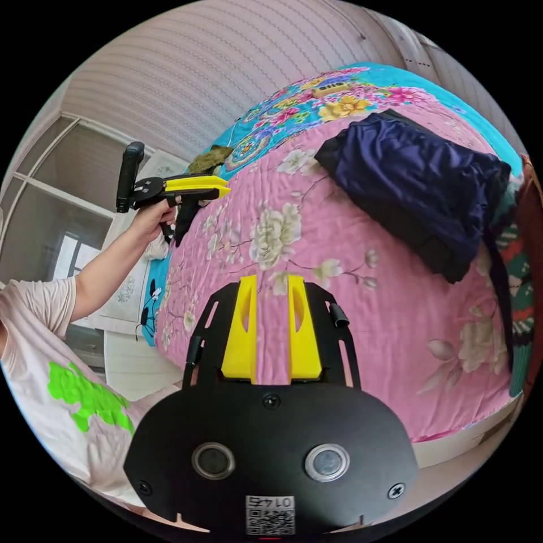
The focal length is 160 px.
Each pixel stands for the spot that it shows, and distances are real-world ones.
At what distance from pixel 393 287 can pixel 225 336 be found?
266 mm

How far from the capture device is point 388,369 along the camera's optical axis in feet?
0.60

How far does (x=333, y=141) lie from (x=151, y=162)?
207.2cm

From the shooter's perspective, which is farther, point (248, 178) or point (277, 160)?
point (248, 178)

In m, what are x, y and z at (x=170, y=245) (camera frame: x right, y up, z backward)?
(-0.735, 0.232, -1.041)

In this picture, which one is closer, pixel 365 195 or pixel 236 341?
pixel 236 341

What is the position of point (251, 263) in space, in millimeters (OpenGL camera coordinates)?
(-50, 38, -440)

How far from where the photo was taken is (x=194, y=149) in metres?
1.40

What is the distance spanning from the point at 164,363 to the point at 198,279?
4.339ft

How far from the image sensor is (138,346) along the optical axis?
1.09m

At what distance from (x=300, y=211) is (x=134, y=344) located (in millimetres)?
1666

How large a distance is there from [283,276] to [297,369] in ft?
0.97

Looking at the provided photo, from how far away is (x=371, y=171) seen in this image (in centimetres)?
21.6

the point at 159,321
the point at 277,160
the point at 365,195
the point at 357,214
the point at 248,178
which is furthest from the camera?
the point at 159,321

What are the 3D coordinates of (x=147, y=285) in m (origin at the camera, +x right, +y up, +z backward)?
(-1.047, -0.072, -1.139)

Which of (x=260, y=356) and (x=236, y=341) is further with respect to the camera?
(x=260, y=356)

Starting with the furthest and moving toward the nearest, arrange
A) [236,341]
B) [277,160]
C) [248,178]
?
[248,178] > [277,160] > [236,341]

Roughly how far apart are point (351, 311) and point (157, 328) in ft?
3.36

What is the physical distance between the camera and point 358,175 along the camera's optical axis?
241mm

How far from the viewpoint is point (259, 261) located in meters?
0.42

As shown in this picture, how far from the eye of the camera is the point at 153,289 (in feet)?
3.43

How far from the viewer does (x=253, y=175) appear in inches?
21.80

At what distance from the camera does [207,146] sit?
1.39 meters
